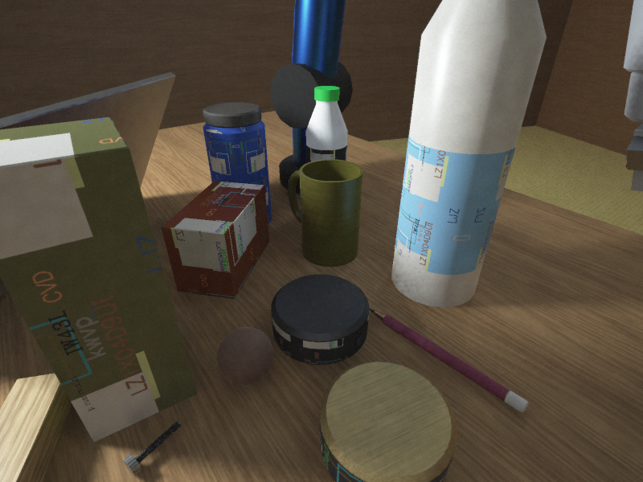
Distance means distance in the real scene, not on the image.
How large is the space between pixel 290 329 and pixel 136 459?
0.422 ft

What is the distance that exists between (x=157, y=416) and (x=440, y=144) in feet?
0.96

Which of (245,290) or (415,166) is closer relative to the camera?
(415,166)

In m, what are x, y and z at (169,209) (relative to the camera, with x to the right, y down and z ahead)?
(-0.224, -0.047, 0.546)

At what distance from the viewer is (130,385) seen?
0.24 metres

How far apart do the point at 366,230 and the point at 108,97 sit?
32.2 cm

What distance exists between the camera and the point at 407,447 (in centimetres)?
21.4

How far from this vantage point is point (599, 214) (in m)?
2.09

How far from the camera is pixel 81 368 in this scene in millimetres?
221

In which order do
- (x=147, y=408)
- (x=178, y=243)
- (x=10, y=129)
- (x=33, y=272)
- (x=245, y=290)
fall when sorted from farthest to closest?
(x=245, y=290) > (x=178, y=243) > (x=147, y=408) > (x=10, y=129) > (x=33, y=272)

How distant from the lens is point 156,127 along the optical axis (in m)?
0.49

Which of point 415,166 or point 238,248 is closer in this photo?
point 415,166

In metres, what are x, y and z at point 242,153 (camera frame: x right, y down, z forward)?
(-0.091, -0.101, 0.425)

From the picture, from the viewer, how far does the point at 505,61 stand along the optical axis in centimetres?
25.1

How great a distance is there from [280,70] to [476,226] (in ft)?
1.16

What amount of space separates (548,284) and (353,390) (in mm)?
273

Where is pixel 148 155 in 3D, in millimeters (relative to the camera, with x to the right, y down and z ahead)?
(-243, -120, 522)

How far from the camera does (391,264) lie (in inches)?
16.84

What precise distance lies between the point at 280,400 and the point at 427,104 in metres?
0.25

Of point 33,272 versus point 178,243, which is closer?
point 33,272

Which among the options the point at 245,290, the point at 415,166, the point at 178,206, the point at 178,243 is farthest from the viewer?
the point at 178,206

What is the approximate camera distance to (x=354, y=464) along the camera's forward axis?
206 millimetres

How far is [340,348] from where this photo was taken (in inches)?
11.64
